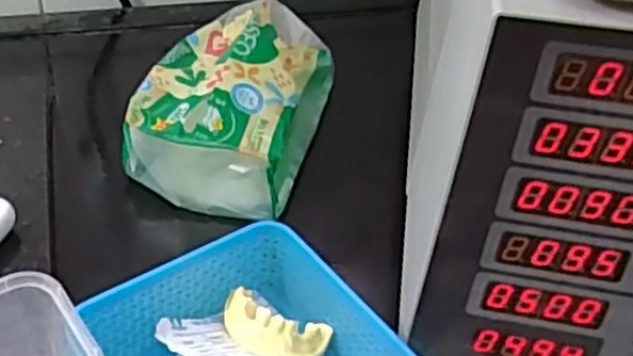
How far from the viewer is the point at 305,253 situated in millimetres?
411

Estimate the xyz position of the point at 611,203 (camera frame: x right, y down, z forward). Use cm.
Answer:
(12.1, 1.0, 34.3)

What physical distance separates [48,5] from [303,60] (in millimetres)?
251

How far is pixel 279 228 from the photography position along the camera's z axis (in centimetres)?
42.1

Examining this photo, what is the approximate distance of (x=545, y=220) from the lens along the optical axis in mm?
351

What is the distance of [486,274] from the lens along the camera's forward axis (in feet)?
1.212

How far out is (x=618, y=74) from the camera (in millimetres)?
315

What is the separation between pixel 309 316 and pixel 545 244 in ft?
0.445

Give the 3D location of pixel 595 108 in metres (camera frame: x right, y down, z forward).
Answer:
(0.108, -0.027, 0.323)

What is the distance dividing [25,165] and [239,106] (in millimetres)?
147

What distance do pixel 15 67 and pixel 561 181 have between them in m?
0.536

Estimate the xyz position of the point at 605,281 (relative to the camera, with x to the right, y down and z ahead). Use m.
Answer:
(0.125, 0.046, 0.362)

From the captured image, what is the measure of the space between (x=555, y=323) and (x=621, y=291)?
0.033 metres

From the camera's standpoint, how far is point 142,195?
51.7cm

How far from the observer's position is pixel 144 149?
0.488 metres

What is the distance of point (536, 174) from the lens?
0.340m

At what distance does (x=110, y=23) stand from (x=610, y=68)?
472 mm

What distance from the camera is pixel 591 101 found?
0.322 metres
